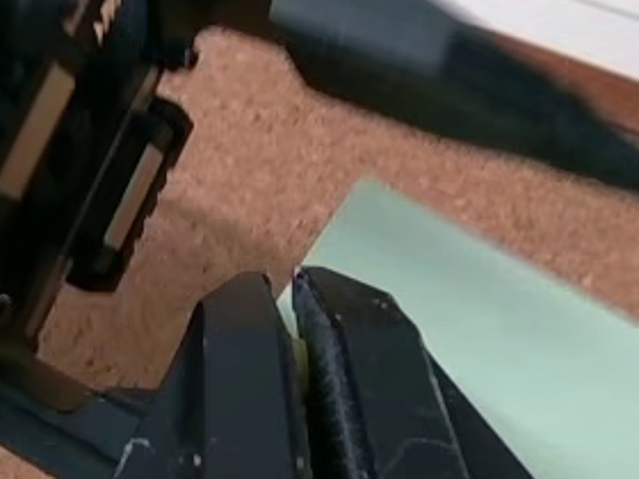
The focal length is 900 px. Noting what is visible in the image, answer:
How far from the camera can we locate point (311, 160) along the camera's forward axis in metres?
0.264

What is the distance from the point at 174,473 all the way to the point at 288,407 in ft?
0.033

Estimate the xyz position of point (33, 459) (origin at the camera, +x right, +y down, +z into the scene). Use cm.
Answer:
(-4.0, 3.1, 12.3)

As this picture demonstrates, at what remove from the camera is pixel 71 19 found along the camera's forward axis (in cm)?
11.8

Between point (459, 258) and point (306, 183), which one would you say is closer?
point (459, 258)

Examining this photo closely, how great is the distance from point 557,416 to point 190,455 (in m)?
0.056

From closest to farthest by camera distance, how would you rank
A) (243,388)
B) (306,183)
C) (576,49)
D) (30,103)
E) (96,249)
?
1. (243,388)
2. (30,103)
3. (96,249)
4. (306,183)
5. (576,49)

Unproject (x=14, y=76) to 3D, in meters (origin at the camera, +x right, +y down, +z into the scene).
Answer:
(-0.040, -0.022, 0.114)

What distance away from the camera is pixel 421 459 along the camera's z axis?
6.7cm

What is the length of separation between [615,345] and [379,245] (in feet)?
0.110

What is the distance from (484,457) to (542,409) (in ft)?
0.135

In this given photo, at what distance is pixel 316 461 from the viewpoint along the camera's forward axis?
0.248 ft

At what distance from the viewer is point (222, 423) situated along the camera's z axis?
0.225 ft

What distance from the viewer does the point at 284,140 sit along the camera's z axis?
271 mm

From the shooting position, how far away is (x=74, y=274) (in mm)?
151

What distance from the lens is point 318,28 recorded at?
0.404ft

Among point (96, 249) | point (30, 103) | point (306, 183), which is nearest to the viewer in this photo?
point (30, 103)

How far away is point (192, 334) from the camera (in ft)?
0.264

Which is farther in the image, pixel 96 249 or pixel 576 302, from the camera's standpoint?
pixel 96 249

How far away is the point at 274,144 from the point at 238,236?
3.5 cm

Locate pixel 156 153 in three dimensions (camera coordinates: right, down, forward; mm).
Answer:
(-28, -15, 151)

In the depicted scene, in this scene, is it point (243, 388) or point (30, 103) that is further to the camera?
point (30, 103)
